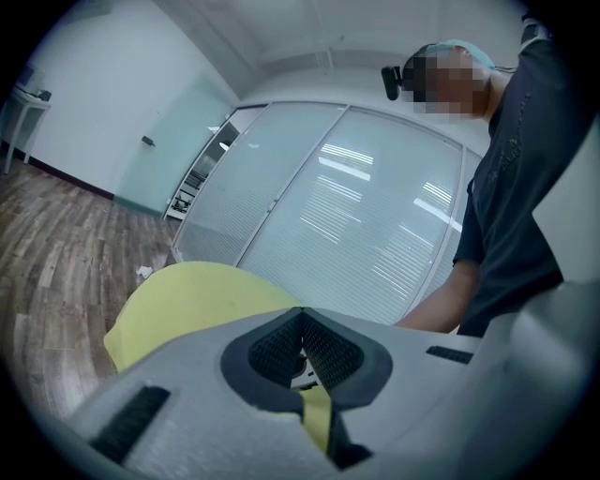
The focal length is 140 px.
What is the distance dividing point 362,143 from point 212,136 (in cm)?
236.2

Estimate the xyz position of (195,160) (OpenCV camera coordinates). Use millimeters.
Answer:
(-1731, -1291, 1852)

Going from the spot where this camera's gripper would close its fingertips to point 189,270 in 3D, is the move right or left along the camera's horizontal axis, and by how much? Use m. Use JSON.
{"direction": "left", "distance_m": 0.415}

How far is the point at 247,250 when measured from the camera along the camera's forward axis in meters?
1.028

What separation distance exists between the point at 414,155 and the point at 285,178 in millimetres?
1007

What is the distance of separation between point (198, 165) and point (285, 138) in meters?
1.935

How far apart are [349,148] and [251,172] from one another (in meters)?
0.869

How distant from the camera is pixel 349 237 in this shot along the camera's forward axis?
827mm

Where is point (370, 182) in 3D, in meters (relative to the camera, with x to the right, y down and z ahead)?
(0.470, -0.377, 0.852)

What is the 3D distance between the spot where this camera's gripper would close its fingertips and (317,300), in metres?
0.768

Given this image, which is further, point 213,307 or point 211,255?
point 211,255

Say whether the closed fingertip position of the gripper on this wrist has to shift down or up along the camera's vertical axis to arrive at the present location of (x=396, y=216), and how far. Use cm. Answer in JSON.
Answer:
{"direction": "up", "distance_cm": 19.1}

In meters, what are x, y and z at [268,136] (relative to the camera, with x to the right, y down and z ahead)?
(-0.330, -1.068, 1.270)

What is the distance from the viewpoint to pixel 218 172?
1394 millimetres

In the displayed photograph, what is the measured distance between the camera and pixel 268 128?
4.288ft

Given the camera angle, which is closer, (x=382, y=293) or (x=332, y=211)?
(x=382, y=293)

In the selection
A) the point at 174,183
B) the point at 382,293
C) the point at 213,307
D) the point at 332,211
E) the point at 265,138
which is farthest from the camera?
the point at 174,183

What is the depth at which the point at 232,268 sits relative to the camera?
0.680 metres

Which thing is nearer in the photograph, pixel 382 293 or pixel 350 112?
pixel 382 293

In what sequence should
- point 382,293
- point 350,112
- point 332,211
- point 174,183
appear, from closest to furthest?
point 382,293 < point 332,211 < point 350,112 < point 174,183

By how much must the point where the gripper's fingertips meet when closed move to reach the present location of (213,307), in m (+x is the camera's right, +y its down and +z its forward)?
(-0.273, 0.158, 0.257)

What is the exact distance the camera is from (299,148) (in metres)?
1.094

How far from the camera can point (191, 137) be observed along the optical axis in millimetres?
1588

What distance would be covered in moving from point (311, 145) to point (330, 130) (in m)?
0.234

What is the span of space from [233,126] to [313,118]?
6.447 feet

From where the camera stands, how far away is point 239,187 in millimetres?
1209

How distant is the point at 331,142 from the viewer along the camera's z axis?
101.4 centimetres
